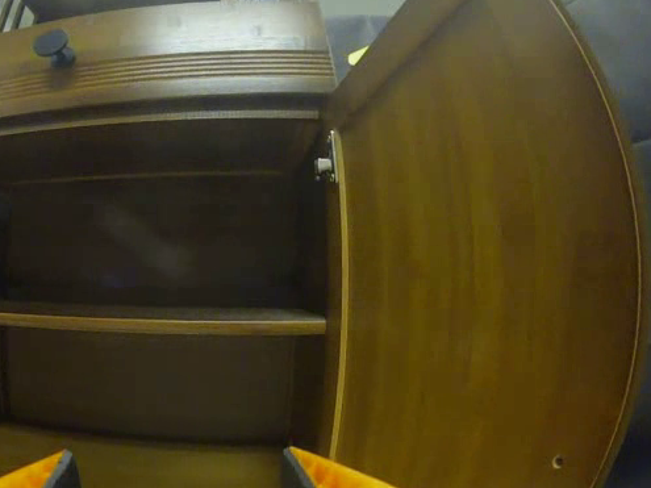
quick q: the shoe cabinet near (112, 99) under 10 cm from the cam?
No.
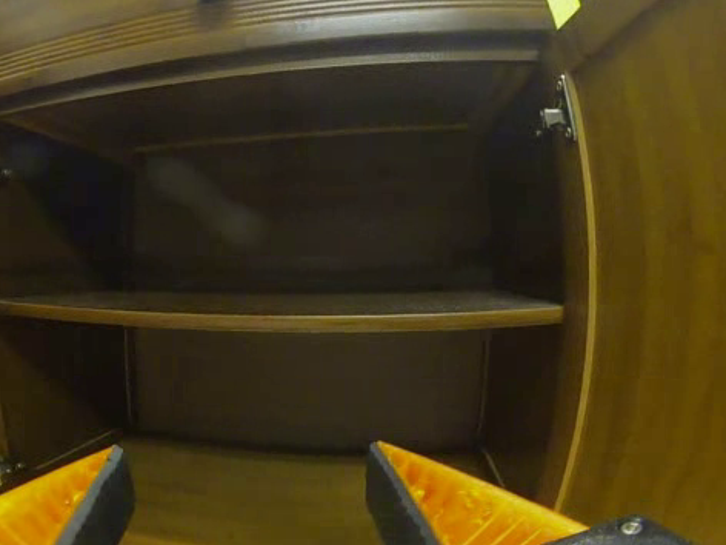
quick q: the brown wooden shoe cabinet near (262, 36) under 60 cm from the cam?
Yes.
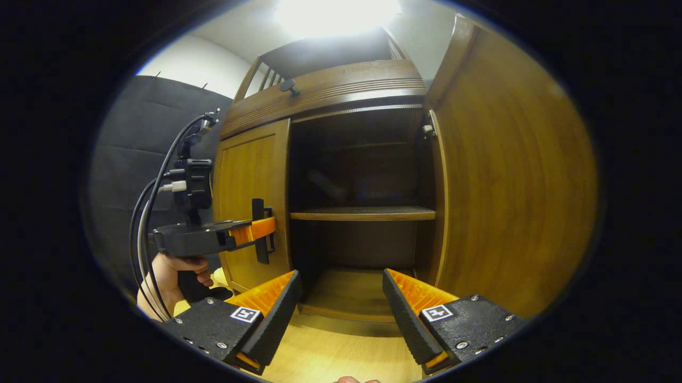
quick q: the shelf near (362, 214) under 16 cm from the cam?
No.
